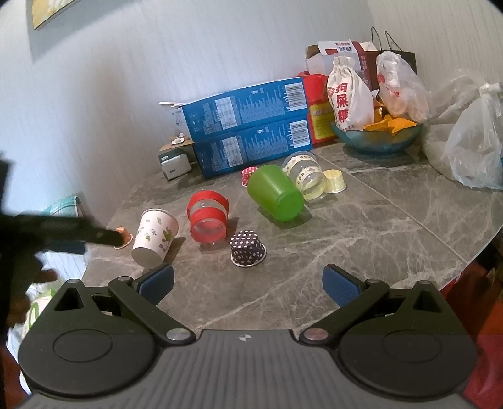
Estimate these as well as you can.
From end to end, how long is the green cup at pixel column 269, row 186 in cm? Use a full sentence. The object referred to as the green cup at pixel column 269, row 186 is roughly 9.9 centimeters long.
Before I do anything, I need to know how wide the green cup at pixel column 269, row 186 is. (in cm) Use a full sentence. The green cup at pixel column 269, row 186 is roughly 6.2 centimeters across.
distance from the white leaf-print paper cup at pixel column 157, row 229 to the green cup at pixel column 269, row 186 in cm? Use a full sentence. In the real scene, the white leaf-print paper cup at pixel column 157, row 229 and the green cup at pixel column 269, row 186 are separated by 18.7 centimeters, point to point.
